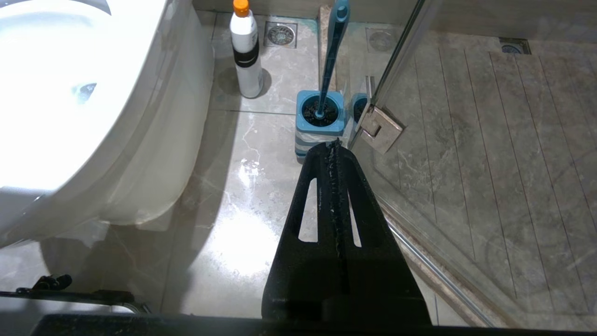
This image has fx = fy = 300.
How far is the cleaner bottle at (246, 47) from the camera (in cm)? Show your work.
Actual size ≈ 6.2 cm
Edges: (232, 50), (259, 46)
Apparent size = √((259 - 232)² + (50 - 46)²) = 27 px
Distance = focal length × actual size / apparent size = 300 × 6.2 / 27 = 68.9 cm
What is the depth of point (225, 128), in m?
0.79
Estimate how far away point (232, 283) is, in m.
0.66
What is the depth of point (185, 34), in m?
0.52
